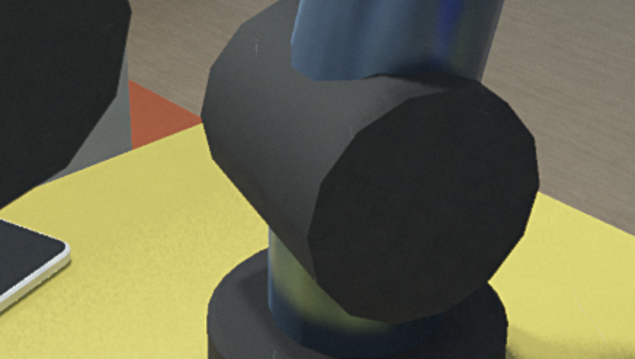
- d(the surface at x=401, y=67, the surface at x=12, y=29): 21.6 cm.
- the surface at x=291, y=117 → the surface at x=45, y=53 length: 20.3 cm.
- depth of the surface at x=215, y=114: 57.9 cm.
